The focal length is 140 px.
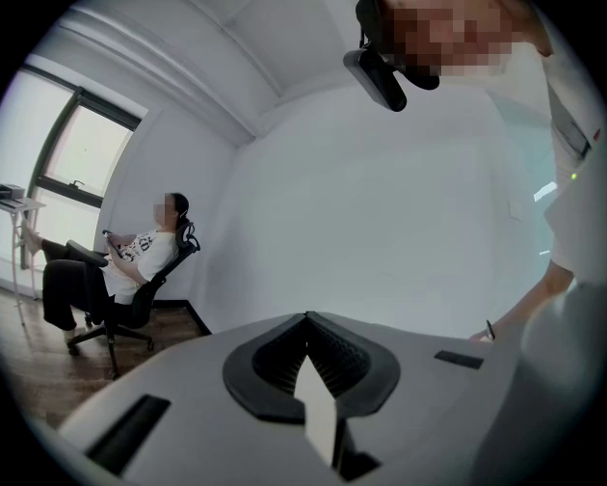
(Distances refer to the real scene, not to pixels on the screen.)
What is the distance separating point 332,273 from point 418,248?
397 mm

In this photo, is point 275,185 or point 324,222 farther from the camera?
point 275,185

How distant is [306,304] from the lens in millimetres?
706

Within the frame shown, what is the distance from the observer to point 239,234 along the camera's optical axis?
108.1cm

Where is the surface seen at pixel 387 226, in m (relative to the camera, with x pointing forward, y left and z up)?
(0.596, -0.378, 0.076)

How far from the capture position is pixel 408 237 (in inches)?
21.42

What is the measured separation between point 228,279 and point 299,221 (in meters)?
0.73

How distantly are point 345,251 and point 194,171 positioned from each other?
1546 mm

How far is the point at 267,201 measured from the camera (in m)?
1.00

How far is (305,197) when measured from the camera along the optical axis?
0.84 m

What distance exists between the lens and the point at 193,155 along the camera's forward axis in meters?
1.09

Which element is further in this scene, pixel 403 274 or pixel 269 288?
pixel 269 288

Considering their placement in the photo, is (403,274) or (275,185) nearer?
(403,274)

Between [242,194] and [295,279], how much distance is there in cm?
89.6

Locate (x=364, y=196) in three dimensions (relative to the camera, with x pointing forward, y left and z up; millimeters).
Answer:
(673, -304, 233)

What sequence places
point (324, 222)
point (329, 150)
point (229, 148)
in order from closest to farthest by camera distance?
point (324, 222) → point (329, 150) → point (229, 148)

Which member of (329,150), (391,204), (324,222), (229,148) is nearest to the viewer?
(391,204)

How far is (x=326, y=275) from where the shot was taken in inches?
27.17

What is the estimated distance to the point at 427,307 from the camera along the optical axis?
44.9cm

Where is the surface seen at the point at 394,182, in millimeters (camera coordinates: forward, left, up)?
(610, -443, 294)

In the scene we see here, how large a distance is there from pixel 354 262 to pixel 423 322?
0.39 m

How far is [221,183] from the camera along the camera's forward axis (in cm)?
140.9

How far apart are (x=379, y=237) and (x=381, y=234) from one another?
0.02 m
